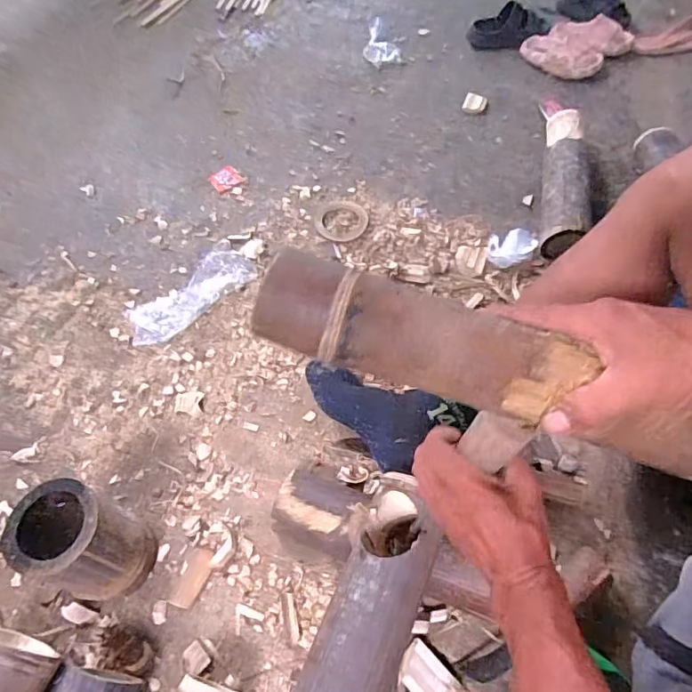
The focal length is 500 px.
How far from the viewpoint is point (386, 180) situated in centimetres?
94.5

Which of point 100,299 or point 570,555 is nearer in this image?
point 570,555

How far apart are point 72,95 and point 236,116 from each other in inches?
20.54

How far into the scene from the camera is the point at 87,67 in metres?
1.330

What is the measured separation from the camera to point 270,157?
0.997m

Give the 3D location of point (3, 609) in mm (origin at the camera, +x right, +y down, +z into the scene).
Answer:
(-398, 306, 577)

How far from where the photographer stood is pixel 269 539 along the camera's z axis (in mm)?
611

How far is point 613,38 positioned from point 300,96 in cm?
68.5

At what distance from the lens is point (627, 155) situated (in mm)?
899

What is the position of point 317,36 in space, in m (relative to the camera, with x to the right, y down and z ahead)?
(-0.072, -0.774, 1.244)

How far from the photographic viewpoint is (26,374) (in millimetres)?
763

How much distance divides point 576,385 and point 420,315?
110mm

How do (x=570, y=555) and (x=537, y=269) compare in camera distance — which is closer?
(x=570, y=555)

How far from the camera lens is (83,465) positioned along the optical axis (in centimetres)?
67.9

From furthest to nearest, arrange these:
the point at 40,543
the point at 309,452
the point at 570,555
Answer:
the point at 309,452 → the point at 570,555 → the point at 40,543

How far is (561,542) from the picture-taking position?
1.936ft

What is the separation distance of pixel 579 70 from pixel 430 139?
1.215ft

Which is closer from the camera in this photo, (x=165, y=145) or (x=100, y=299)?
(x=100, y=299)

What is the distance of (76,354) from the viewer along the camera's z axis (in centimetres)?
77.8

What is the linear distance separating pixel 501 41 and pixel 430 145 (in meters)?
0.402

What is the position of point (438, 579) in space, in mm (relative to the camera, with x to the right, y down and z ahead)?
(99, 250, 533)

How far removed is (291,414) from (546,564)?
40.4cm

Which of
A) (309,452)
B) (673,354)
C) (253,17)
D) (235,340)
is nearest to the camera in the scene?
(673,354)
